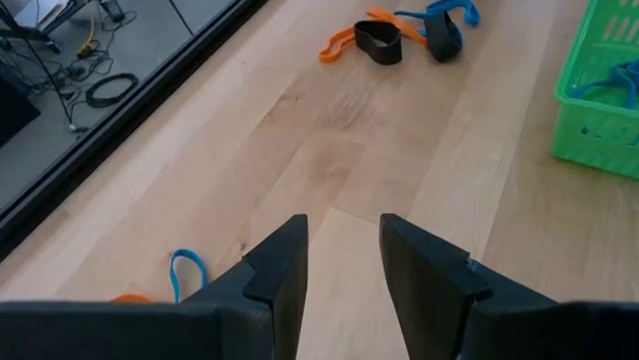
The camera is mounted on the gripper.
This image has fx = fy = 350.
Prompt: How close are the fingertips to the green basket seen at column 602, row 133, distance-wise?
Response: 6.5 inches.

